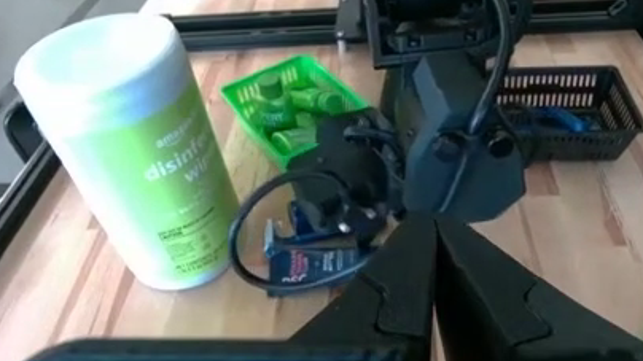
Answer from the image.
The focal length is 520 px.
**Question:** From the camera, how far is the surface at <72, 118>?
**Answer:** About 33.8 cm.

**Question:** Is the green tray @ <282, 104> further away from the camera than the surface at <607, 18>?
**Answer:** no

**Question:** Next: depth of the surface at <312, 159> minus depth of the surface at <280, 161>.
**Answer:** Estimated -15.1 cm.

